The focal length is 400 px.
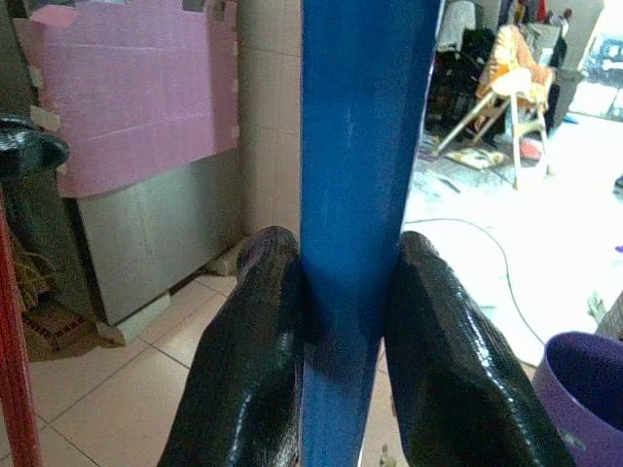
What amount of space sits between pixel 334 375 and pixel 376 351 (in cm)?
1.1

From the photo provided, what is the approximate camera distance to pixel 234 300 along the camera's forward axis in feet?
0.24

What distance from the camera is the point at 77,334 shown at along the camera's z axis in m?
1.10

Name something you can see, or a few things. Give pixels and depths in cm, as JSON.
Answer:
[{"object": "blue shaft", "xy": [355, 174], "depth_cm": 6.7}]

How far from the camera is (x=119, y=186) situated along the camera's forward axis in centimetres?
93.4

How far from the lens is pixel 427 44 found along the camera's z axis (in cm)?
6.2

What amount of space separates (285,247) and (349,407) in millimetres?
48

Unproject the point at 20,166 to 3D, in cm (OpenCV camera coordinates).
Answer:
(-17.8, -3.7, 24.1)

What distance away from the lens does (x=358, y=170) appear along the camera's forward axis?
67mm

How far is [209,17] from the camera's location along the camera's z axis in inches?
41.07

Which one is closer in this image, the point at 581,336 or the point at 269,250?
the point at 269,250

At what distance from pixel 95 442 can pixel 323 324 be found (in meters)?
1.04

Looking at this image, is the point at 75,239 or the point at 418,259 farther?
the point at 75,239

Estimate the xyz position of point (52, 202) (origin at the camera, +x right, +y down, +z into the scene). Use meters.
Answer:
(-0.599, -0.056, 0.909)

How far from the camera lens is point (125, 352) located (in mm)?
1089

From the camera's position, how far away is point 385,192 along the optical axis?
0.07 metres

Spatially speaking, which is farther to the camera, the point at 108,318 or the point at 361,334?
the point at 108,318

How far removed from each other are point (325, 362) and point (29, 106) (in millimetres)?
952
